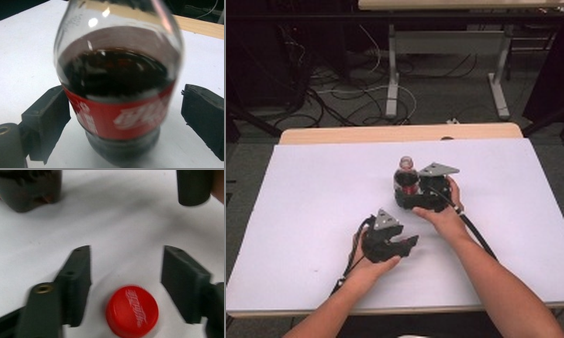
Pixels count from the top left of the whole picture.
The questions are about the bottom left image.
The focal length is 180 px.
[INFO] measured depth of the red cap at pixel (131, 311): 10.5 cm
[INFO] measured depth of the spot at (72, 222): 14.7 cm
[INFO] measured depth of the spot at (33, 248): 12.8 cm
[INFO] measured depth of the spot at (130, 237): 14.8 cm
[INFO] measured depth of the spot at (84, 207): 16.0 cm
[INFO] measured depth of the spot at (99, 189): 17.8 cm
